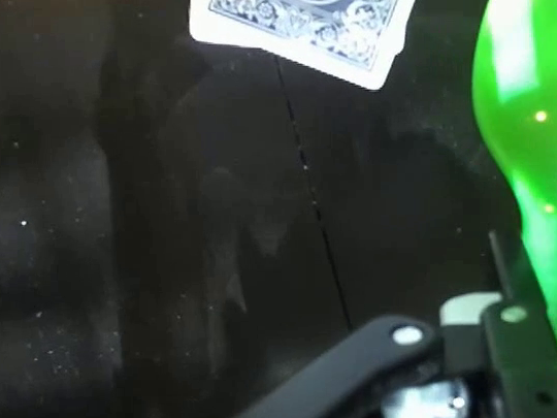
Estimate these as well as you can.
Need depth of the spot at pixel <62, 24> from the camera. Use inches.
10.0 in.
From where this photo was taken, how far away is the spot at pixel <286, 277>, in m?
0.265 m.
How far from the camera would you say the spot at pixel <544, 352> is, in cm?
10.9 cm.
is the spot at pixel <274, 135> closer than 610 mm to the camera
Yep.
